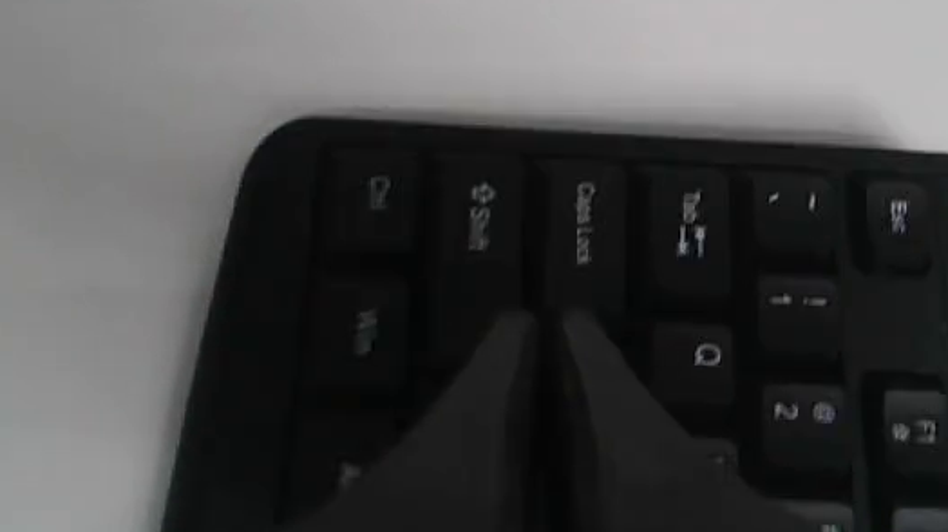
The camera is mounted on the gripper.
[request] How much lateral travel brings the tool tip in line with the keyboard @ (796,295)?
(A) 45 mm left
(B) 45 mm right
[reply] B
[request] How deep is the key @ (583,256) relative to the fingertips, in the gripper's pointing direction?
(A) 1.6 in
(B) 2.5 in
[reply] A
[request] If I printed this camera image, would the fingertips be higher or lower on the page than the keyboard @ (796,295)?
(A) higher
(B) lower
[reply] B
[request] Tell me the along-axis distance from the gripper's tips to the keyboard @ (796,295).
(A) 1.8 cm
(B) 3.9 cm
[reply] B
